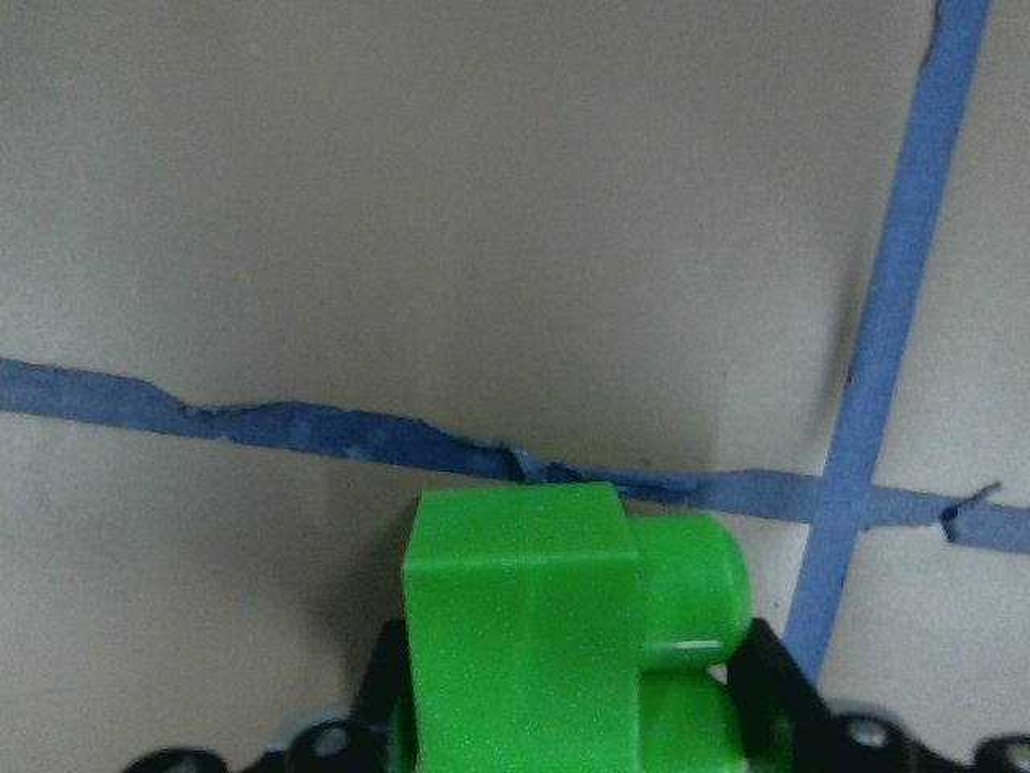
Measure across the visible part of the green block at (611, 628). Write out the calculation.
True size ≈ 5.7 cm
Opposite edges: (409, 628), (745, 628)
Size in the image = 745 - 409 = 336 px
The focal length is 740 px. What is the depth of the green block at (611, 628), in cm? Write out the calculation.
Depth = focal length × true size / size in the image = 740 × 5.7 / 336 = 12.6 cm
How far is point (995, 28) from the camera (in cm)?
12.9
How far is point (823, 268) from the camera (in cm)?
13.8
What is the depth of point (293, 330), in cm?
13.9
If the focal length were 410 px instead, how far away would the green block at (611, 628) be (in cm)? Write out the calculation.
Depth = focal length × true size / size in the image = 410 × 5.7 / 336 = 7.0 cm
